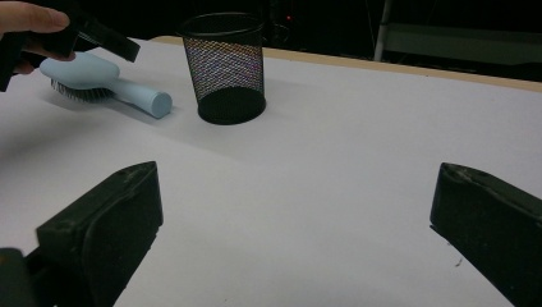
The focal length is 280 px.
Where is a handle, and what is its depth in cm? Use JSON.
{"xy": [147, 99], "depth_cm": 31.6}
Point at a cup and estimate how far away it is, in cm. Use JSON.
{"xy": [220, 35], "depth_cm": 24.9}
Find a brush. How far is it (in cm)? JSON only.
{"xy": [85, 79], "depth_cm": 35.0}
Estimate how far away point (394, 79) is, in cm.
37.6
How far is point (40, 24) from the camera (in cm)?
24.6
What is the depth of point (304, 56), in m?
0.514
